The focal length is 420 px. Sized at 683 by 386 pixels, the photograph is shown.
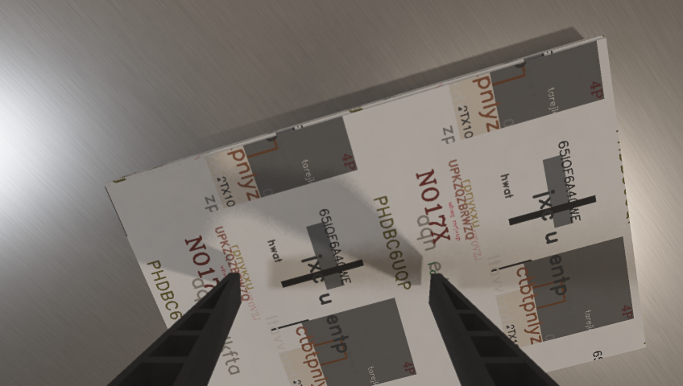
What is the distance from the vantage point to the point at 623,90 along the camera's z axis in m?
0.16

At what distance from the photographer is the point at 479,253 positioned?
0.16m

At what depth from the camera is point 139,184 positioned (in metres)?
0.15

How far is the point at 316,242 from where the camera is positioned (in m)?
0.16

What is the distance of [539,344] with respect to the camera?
17.0 cm

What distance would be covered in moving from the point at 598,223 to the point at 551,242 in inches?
0.72

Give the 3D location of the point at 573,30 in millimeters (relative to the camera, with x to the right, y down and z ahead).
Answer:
(83, -59, 152)

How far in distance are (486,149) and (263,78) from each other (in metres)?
0.08

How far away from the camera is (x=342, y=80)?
0.16m

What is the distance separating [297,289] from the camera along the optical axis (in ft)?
0.53

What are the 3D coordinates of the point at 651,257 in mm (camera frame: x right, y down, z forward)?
(128, 27, 174)

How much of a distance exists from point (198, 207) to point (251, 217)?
0.064 ft

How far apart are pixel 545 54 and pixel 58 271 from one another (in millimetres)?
203

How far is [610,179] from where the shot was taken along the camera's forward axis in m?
0.15
